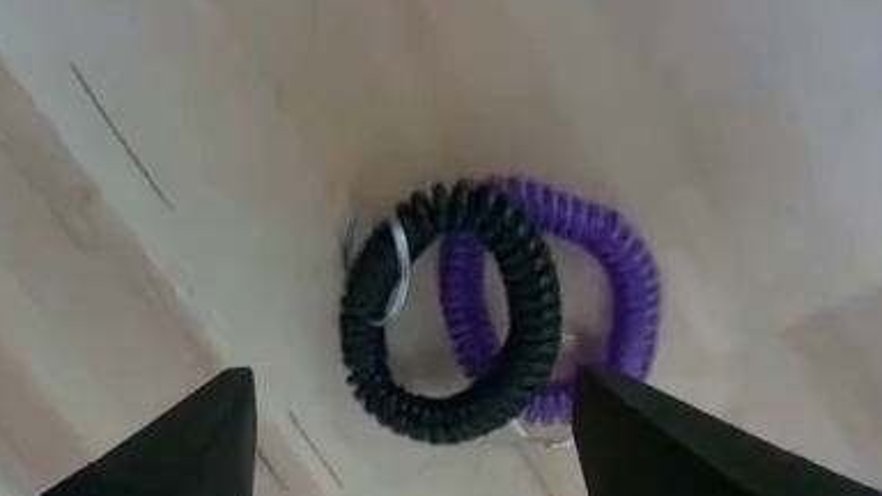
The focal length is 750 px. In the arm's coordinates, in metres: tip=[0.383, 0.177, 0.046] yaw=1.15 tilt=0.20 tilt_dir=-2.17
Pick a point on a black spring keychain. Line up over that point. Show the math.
Black spring keychain: pixel (458, 419)
Spot straight below the gripper: (456, 300)
Offset right in the picture ≈ 0.003 m
Offset up in the picture ≈ -0.025 m
Picture right, in the arm's axes = (cos(yaw), sin(yaw)) = (cos(1.15), sin(1.15)) = (0.408, 0.913)
Picture up, in the arm's axes = (-sin(yaw), cos(yaw)) = (-0.913, 0.408)
Move = offset right * picture right + offset up * picture up = 0.003 * (0.408, 0.913) + (-0.025) * (-0.913, 0.408) = (0.024, -0.007) m
New position = tip + move = (0.383, 0.177) + (0.024, -0.007) = (0.407, 0.170) m
Distance to move = sqrt(0.024^2 + (-0.007)^2) = 0.025 m
Lined up to begin with (within 0.02 m)? 0.025 >= 0.02, so no
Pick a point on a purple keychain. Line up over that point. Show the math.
Purple keychain: pixel (575, 221)
Spot straight below the gripper: (456, 300)
Offset right in the picture ≈ 0.022 m
Offset up in the picture ≈ 0.017 m
Picture right, in the arm's axes = (cos(yaw), sin(yaw)) = (cos(1.15), sin(1.15)) = (0.408, 0.913)
Picture up, in the arm's axes = (-sin(yaw), cos(yaw)) = (-0.913, 0.408)
Move = offset right * picture right + offset up * picture up = 0.022 * (0.408, 0.913) + 0.017 * (-0.913, 0.408) = (-0.007, 0.027) m
New position = tip + move = (0.383, 0.177) + (-0.007, 0.027) = (0.376, 0.204) m
Distance to move = sqrt((-0.007)^2 + 0.027^2) = 0.028 m
Lined up to begin with (within 0.02 m)? 0.028 >= 0.02, so no
